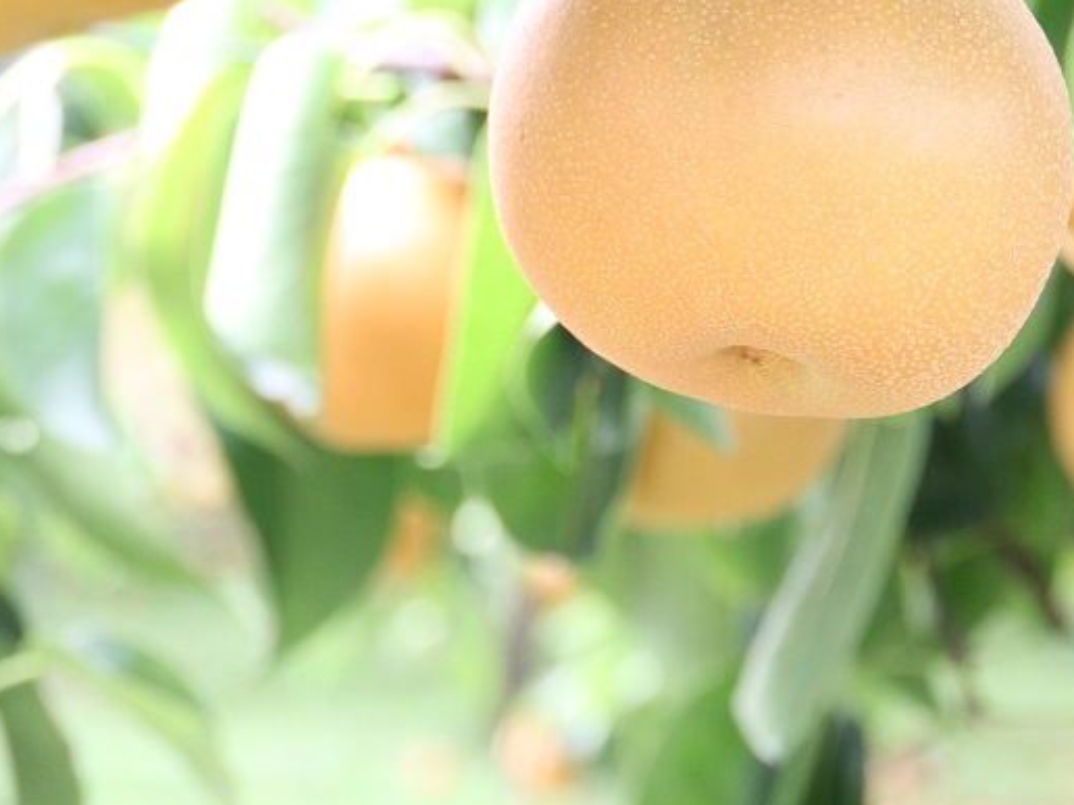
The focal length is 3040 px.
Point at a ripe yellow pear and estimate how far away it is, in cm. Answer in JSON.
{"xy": [781, 150], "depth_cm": 46.2}
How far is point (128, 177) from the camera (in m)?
0.940
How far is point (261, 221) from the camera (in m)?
0.818
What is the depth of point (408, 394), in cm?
92.6
